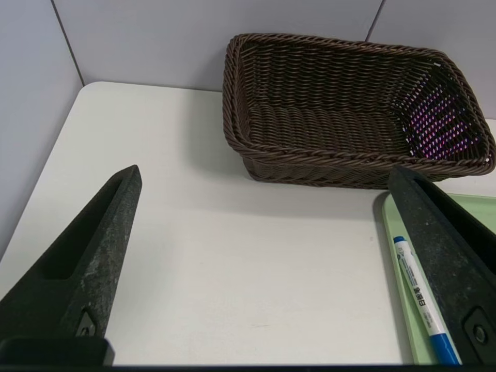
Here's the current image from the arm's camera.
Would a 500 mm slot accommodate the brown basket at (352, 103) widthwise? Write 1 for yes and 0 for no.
1
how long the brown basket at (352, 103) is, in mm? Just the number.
300
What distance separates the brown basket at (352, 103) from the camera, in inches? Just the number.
19.5
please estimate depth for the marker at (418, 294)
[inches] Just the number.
13.8
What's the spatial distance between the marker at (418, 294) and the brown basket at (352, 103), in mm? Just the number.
279
